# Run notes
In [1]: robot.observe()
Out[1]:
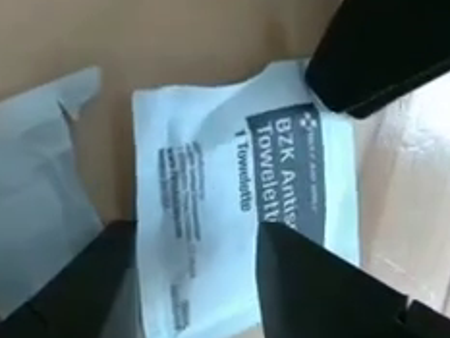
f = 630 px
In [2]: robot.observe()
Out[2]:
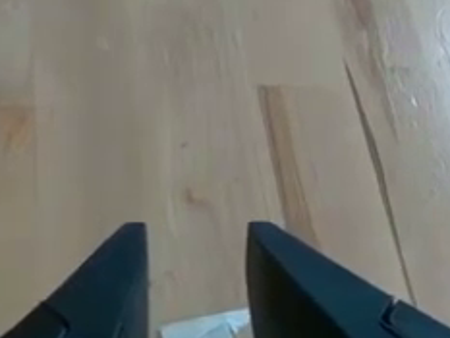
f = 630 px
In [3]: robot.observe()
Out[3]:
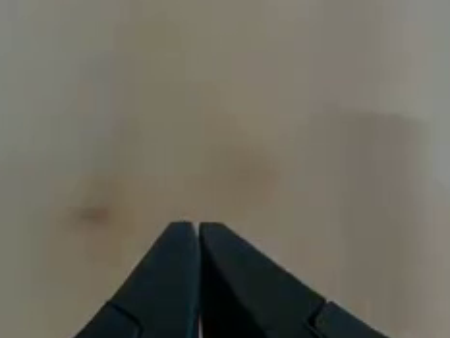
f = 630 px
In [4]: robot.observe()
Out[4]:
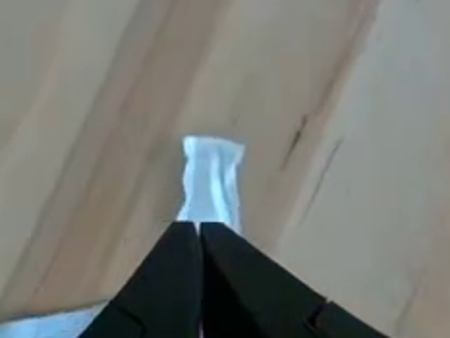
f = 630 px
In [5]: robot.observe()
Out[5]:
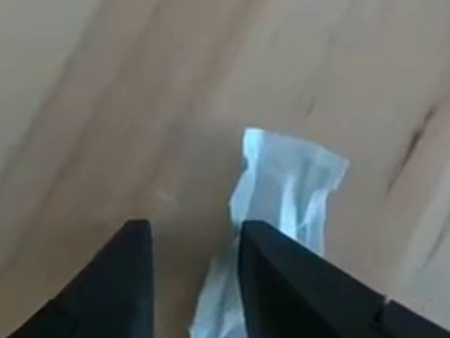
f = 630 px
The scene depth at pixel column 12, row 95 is 10.2 cm.
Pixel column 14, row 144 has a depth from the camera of 10.1 cm.
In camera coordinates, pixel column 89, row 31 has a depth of 10.5 cm.
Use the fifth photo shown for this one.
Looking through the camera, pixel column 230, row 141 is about 10.8 cm away.
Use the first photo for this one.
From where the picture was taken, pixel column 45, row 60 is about 9.5 cm away.
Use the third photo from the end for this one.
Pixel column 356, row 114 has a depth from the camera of 17.9 cm.
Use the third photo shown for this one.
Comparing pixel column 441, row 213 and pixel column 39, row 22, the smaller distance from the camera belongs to pixel column 39, row 22.
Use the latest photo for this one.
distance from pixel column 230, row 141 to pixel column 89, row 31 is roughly 3.0 cm
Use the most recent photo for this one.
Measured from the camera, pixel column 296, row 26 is 11.1 cm away.
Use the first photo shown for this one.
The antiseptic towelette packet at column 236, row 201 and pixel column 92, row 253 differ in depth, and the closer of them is pixel column 92, row 253.
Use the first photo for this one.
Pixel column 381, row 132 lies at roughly 14.4 cm from the camera.
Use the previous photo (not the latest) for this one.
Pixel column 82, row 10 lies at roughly 19.2 cm from the camera.
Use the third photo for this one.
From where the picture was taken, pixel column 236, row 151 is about 16.8 cm away.
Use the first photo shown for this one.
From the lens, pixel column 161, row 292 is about 10.9 cm away.
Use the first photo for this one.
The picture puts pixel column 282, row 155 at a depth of 12.4 cm.
